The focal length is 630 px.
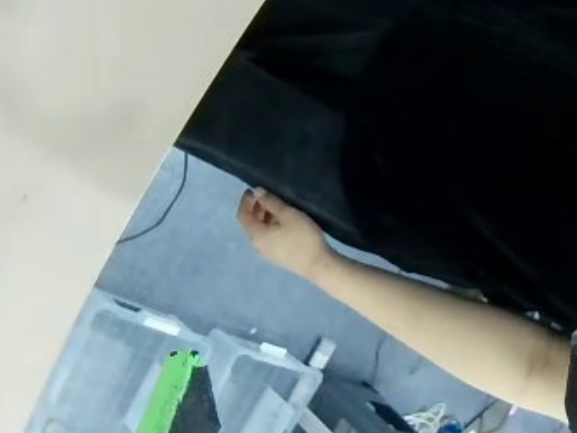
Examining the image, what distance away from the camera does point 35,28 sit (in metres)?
0.450

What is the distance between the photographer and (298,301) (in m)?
2.002

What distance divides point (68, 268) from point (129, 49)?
194 mm

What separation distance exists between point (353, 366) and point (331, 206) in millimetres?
1707

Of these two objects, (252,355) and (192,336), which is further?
(252,355)

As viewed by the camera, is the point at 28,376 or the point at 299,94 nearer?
the point at 28,376

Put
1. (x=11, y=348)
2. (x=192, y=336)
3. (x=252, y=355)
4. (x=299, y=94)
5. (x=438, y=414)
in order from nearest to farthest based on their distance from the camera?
(x=11, y=348)
(x=299, y=94)
(x=192, y=336)
(x=252, y=355)
(x=438, y=414)

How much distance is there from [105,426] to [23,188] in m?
1.378

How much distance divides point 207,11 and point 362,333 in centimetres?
183.6

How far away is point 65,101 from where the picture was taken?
0.485m

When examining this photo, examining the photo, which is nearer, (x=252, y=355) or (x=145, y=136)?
(x=145, y=136)

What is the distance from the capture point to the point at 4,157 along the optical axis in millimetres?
472

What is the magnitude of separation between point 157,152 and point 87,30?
125 millimetres

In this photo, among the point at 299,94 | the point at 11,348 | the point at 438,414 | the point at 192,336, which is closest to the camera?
the point at 11,348

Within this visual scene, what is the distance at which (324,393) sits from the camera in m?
2.165

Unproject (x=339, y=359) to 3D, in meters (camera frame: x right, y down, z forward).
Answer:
(0.175, 0.506, 2.202)

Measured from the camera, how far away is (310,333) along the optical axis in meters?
2.075

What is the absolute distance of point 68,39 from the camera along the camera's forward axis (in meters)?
0.468

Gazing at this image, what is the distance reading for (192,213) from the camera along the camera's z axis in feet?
5.523

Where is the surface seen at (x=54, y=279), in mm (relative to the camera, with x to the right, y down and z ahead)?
(-207, 54, 529)

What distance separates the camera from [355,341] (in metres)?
2.224

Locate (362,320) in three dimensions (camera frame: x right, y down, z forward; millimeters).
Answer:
(258, 371, 2212)

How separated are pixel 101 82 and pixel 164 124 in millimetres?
71
